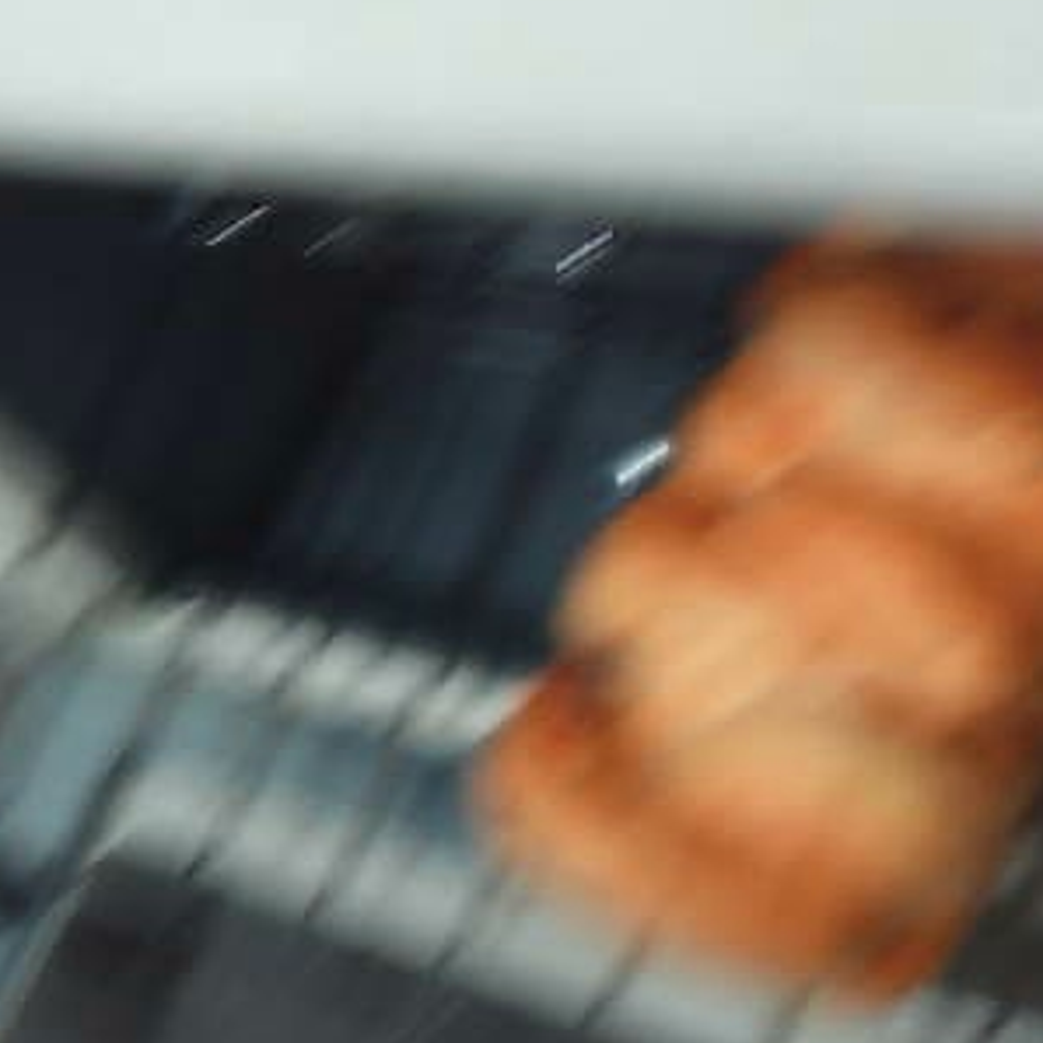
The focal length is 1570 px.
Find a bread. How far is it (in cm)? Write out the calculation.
Position in the image: (859, 610)
Edges: (678, 948), (1014, 247)
Span in the image = sqrt((1014 - 678)^2 + (948 - 247)^2) = 777 px
Real span ≈ 8.5 cm
Distance from the camera = focal length * real span / span in the image = 1570 * 8.5 / 777 = 17.2 cm
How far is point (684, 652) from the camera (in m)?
0.169
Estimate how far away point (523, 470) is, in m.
0.327
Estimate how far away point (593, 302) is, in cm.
32.8
